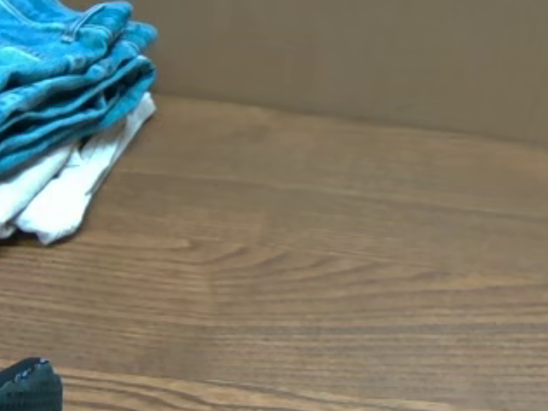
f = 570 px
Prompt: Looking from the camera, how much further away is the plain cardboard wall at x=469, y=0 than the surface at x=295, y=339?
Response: 200mm.

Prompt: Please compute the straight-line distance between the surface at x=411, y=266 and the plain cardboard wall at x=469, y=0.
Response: 296mm.

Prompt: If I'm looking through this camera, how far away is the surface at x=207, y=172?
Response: 496mm.

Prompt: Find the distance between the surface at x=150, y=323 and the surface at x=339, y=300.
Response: 118mm.

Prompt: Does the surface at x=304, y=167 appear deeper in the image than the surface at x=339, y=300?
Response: Yep.

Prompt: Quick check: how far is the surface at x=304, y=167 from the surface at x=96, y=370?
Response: 269mm.

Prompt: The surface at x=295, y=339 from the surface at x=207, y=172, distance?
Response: 205mm.

